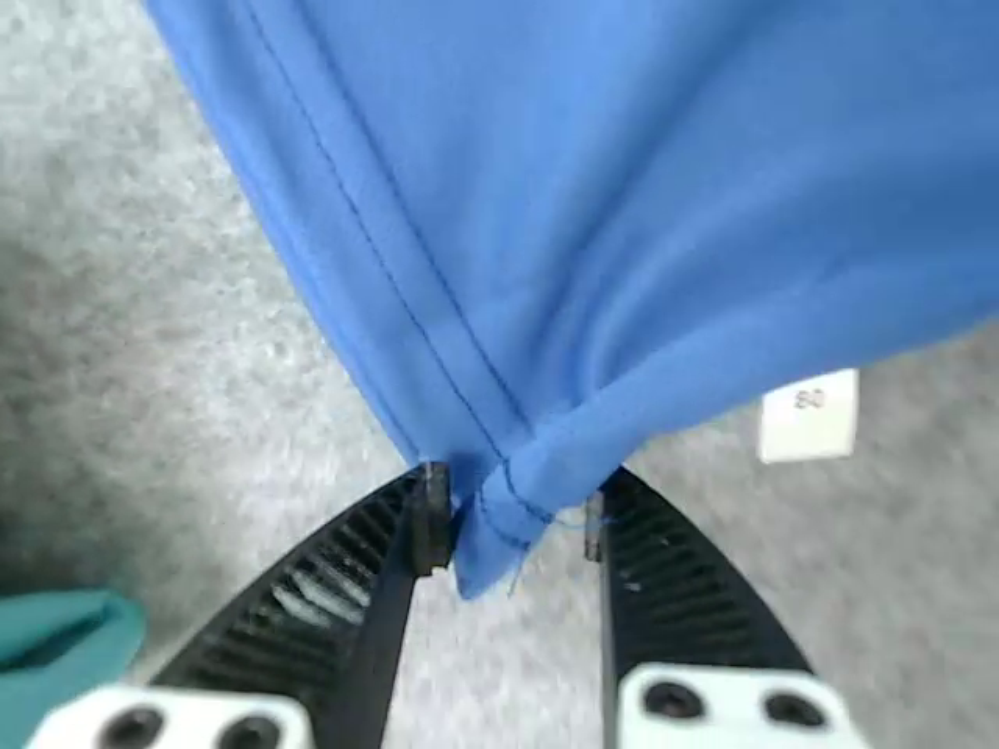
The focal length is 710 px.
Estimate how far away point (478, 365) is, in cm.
12.4
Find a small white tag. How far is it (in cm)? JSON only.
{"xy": [810, 412], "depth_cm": 13.1}
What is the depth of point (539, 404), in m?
0.126
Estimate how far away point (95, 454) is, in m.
0.138
